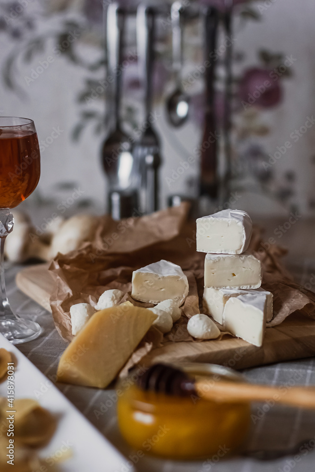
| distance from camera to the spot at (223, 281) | 74.5 cm. |
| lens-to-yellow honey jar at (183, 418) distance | 56.6 cm. |
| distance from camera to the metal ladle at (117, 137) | 108.8 cm. |
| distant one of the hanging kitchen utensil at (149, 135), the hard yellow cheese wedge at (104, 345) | The hanging kitchen utensil. |
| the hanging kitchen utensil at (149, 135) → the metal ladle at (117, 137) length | 4.4 cm. |
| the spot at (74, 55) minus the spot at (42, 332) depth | 49.4 cm. |
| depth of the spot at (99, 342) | 66.6 cm. |
